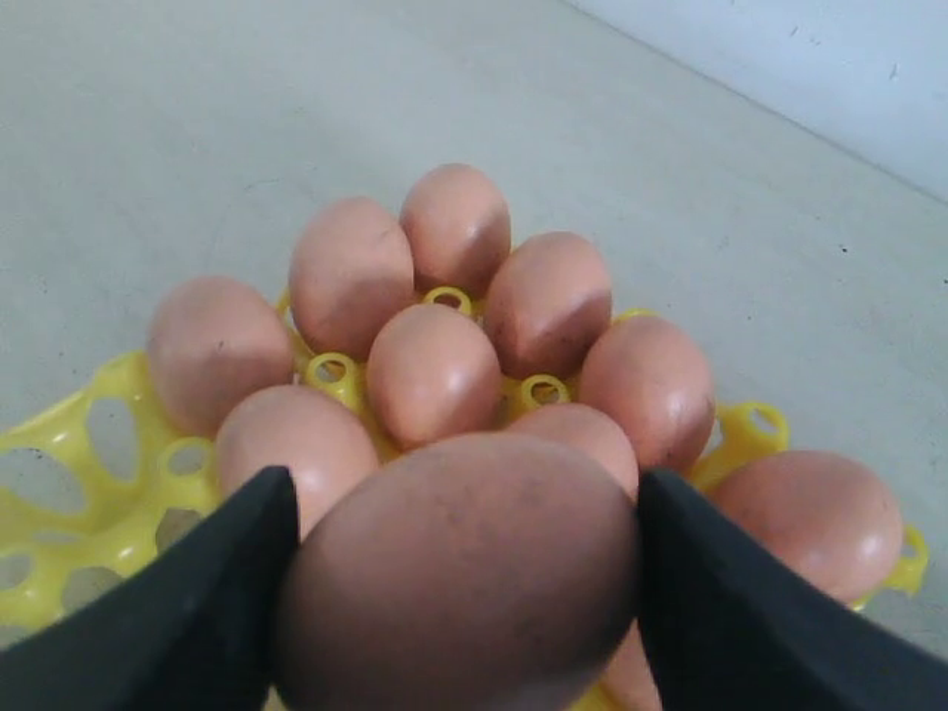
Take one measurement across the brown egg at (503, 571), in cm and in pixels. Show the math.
Real span ≈ 4.7 cm
Edge pixels: (289, 571), (639, 571)
Span in the image = 639 - 289 = 350 px
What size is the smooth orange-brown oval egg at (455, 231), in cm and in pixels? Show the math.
Real span ≈ 4.2 cm
Edge pixels: (455, 163), (455, 285)
Span in the image = 285 - 163 = 122 px
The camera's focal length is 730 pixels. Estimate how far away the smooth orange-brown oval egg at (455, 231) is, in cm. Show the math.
Distance = focal length * real span / span in the image = 730 * 4.2 / 122 = 25.1 cm
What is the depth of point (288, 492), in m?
0.110
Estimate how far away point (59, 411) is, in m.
0.228
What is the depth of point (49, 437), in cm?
22.6
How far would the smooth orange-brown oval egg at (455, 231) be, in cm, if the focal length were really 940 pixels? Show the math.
Distance = focal length * real span / span in the image = 940 * 4.2 / 122 = 32.4 cm
